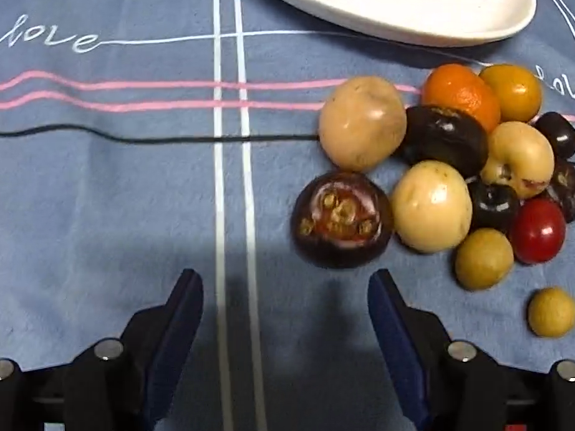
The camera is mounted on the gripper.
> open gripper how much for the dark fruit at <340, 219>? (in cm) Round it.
about 4 cm
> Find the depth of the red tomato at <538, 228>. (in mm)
about 153 mm
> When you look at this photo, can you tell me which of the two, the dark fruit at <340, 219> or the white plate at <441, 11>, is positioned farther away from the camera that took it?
the white plate
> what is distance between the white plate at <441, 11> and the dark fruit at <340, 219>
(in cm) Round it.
about 18 cm
